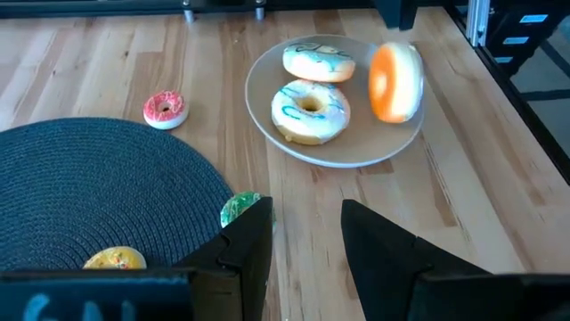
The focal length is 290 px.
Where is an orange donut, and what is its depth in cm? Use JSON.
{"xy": [394, 82], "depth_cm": 28.7}
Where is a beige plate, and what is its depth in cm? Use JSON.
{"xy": [268, 117], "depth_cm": 31.5}
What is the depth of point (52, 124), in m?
0.324
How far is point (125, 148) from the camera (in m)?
0.309
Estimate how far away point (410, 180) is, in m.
0.301
